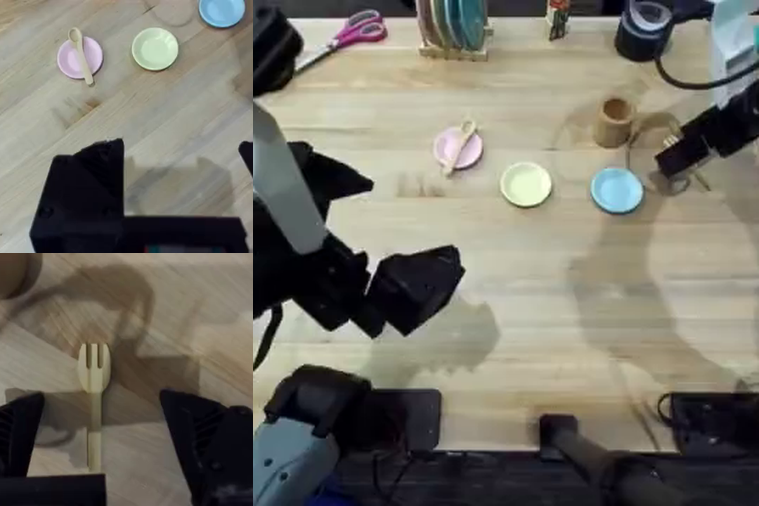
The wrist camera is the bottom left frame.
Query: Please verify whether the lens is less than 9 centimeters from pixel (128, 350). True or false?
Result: False.
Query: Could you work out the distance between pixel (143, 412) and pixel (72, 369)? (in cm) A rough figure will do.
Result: 7 centimeters.
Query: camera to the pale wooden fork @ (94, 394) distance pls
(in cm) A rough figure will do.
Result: 20 centimeters.
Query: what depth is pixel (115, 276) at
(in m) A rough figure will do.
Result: 0.18 meters.
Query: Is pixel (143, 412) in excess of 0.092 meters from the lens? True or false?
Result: True.
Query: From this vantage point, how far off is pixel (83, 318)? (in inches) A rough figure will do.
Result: 7 inches.
